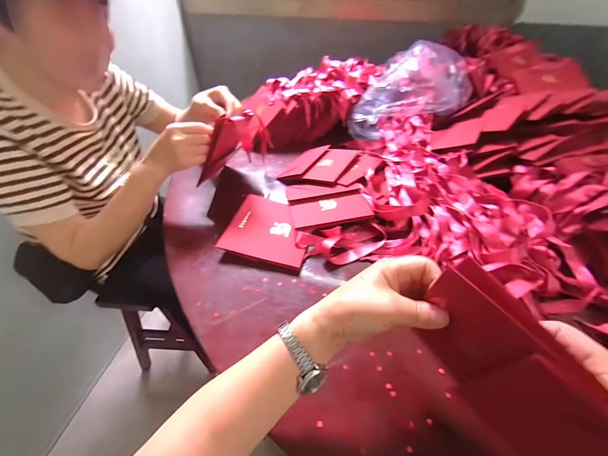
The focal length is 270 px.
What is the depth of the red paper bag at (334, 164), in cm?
59.3
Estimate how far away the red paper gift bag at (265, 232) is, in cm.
48.3
